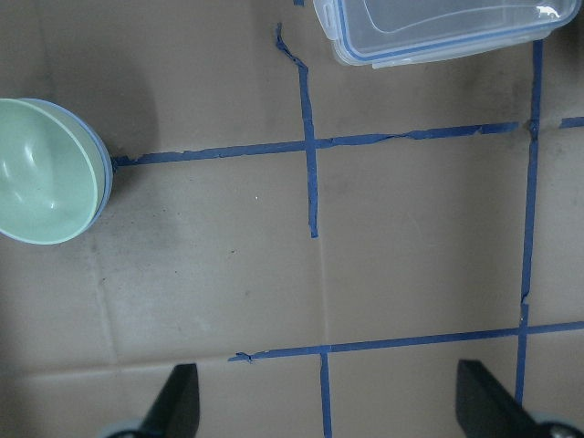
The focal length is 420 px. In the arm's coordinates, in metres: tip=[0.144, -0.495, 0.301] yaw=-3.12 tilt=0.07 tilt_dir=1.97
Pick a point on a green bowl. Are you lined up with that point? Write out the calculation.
Green bowl: at (51, 164)
Going straight down, the gripper lands at: (298, 224)
Gap right in the picture ≈ -0.248 m
Gap up in the picture ≈ 0.071 m
Picture right, in the arm's axes = (cos(yaw), sin(yaw)) = (cos(-3.12), sin(-3.12)) = (-1.000, -0.022)
Picture up, in the arm's axes = (-sin(yaw), cos(yaw)) = (0.022, -1.000)
Move = gap right × picture right + gap up × picture up = -0.248 × (-1.000, -0.022) + 0.071 × (0.022, -1.000) = (0.250, -0.066) m
Target = tip + move = (0.144, -0.495) + (0.250, -0.066) = (0.394, -0.561) m
Distance to move = √(0.250² + (-0.066)²) = 0.259 m
Lined up (within 0.02 m)? 0.259 ≥ 0.02, so no
